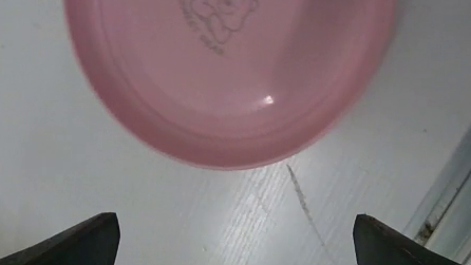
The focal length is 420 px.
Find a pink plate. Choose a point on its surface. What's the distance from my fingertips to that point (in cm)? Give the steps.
Where the fingertips would meet: at (233, 225), depth ≈ 14.9 cm
Pink plate: at (227, 38), depth ≈ 26.1 cm
Ahead = object depth - fingertip depth = 26.1 - 14.9 = 11.2 cm
Right of the fingertips ≈ -0.8 cm
Down from the fingertips ≈ -10.4 cm
Distance = √(ahead² + right² + down²) = √(11.2² + (-0.8)² + (-10.4)²) = 15.3 cm
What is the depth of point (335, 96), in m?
0.248
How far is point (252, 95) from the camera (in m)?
0.267
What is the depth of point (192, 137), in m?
0.280
